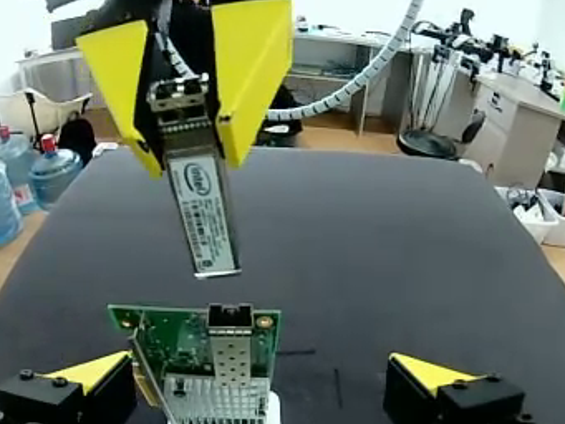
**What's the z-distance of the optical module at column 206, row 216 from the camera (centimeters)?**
Depth: 11.7cm.

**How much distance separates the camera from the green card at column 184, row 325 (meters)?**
Looks like 0.125m.

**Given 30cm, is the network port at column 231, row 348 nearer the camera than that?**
Yes.

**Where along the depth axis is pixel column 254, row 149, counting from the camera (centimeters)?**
Pixel column 254, row 149 sits about 56.5cm away.

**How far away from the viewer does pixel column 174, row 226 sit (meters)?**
0.391m from the camera.

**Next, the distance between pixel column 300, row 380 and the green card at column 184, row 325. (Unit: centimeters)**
Estimated: 16.2cm.

